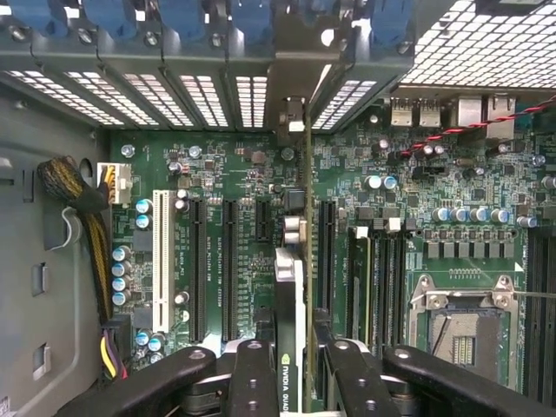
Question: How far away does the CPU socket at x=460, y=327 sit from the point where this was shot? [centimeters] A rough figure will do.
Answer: Around 23 cm.

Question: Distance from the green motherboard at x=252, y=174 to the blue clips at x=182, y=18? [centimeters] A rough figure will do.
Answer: The distance is about 13 cm.

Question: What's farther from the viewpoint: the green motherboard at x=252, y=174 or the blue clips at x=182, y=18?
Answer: the green motherboard

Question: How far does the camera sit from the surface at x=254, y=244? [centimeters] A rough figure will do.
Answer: I'd estimate 22 cm.

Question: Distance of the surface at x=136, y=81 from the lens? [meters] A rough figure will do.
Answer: The camera is 0.13 m from the surface at x=136, y=81.

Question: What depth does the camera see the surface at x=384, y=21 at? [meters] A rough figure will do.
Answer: 0.10 m from the camera.

